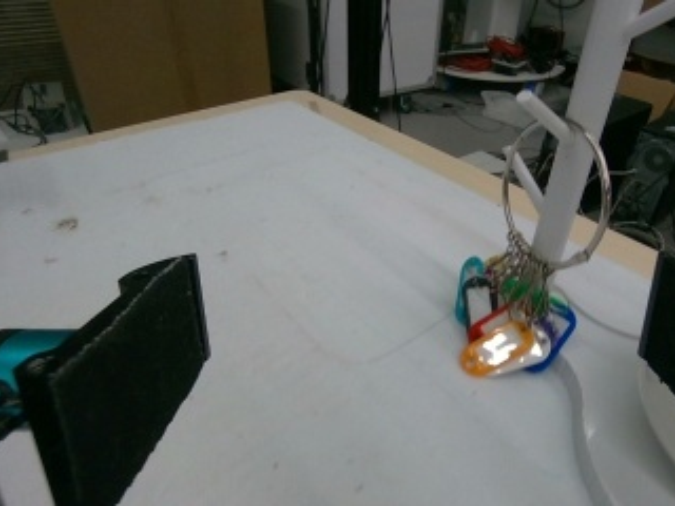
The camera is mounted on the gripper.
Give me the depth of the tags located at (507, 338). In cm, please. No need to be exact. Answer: about 28 centimetres
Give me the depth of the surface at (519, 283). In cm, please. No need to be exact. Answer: about 28 centimetres
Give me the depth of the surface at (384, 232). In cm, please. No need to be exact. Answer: about 41 centimetres
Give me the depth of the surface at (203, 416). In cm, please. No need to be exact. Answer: about 26 centimetres
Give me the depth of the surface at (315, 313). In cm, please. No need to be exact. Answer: about 33 centimetres
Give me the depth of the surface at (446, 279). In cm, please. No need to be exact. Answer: about 35 centimetres
